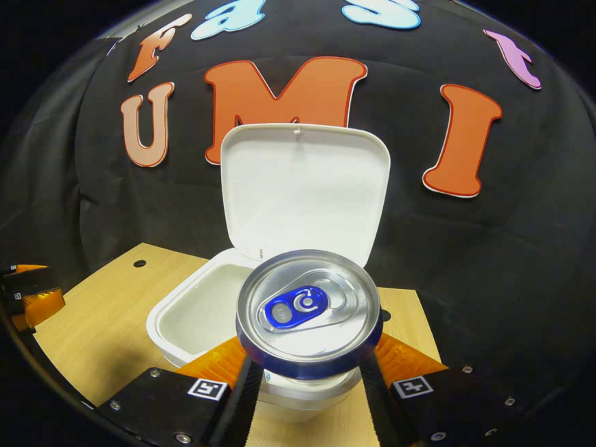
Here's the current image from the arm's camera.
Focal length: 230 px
[request] Can you tell if the surface at (304,323) is more than 10 cm away from the camera? Answer in JSON.
[reply] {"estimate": false}
[request] Given the surface at (291,144) and the pop can located at (309,312), return the one farther from the camera. Answer in JSON.
[reply] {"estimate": "surface at (291,144)"}
[request] The surface at (139,294) vs the surface at (422,196): is the first one farther from the camera? Answer in JSON.
[reply] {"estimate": true}
[request] Is the surface at (368,185) nearer to the point the photo was taken from than the surface at (143,285)? Answer in JSON.
[reply] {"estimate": true}
